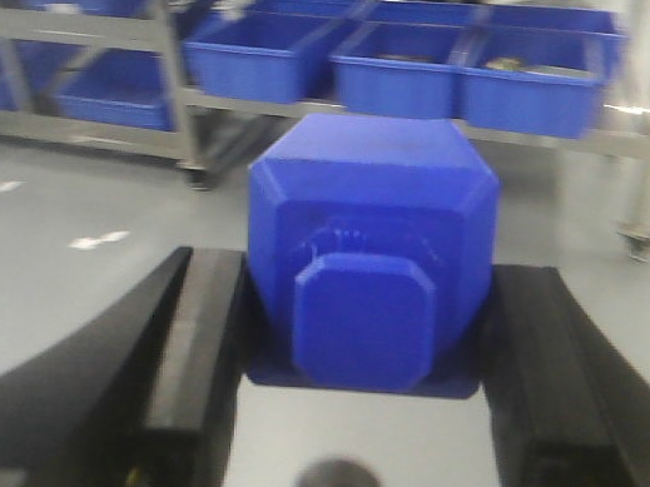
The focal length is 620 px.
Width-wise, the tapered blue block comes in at 4.2 centimeters.
